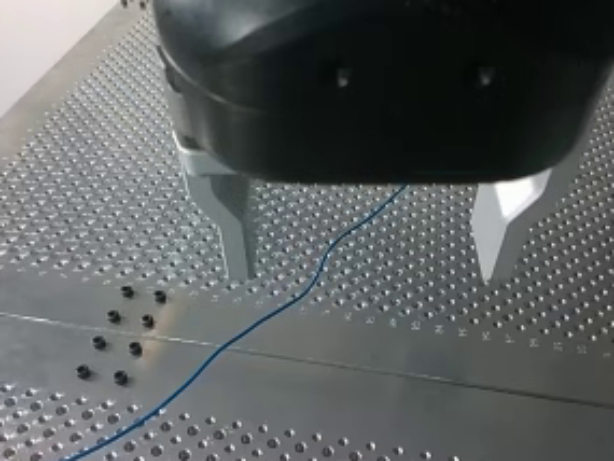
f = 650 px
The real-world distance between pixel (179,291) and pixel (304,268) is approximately 118 millimeters.
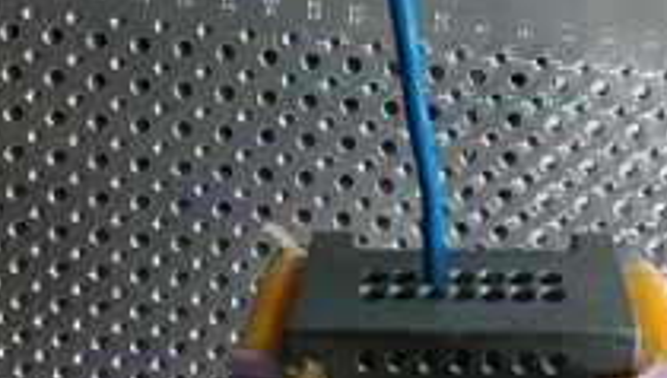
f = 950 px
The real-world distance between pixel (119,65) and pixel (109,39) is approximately 13 millimeters.
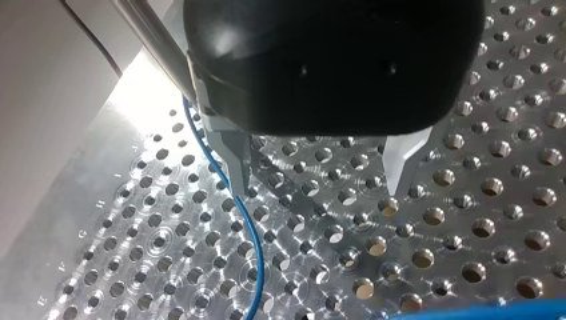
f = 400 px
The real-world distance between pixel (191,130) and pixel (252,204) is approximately 72 millimeters.
